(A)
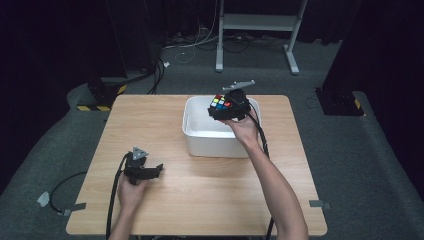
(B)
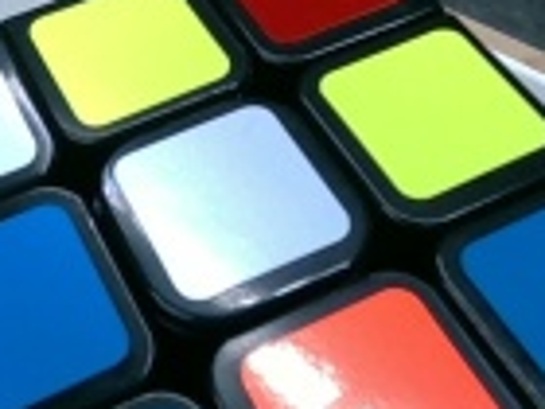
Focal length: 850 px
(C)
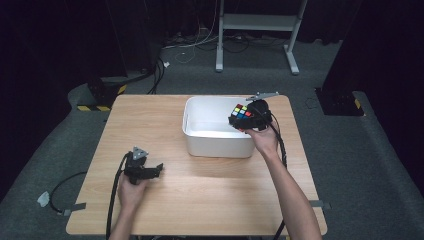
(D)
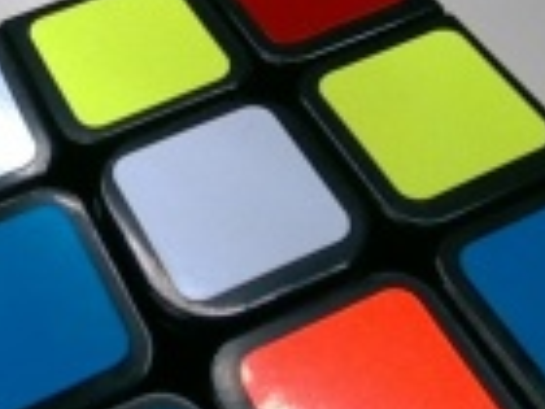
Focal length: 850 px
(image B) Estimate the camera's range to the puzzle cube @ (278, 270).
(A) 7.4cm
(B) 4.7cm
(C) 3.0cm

A

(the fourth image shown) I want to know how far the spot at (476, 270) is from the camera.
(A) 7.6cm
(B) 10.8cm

A

